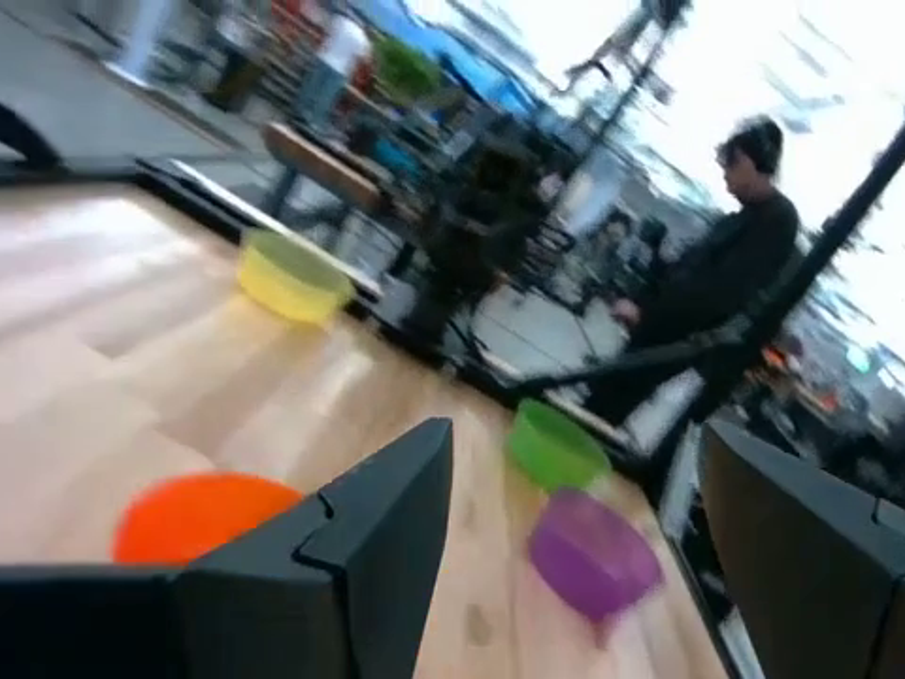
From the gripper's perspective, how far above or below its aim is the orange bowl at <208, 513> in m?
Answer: I'd say 0.125 m down.
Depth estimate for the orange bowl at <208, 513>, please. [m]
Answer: It's about 0.298 m away.
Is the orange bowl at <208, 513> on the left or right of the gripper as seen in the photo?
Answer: Left, I think.
